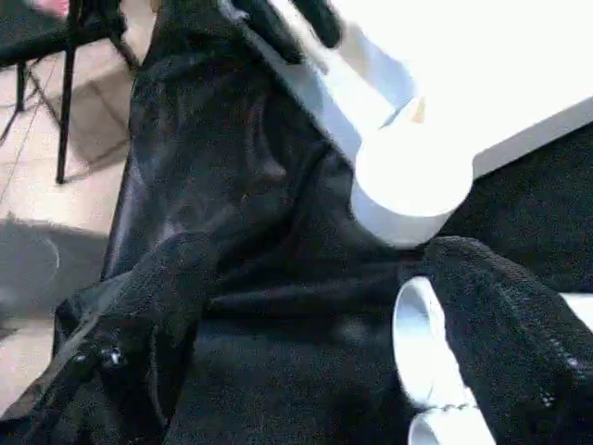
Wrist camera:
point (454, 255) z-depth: 8.6 cm
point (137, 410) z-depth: 6.5 cm
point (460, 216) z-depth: 21.2 cm
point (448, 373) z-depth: 13.9 cm
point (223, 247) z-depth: 20.1 cm
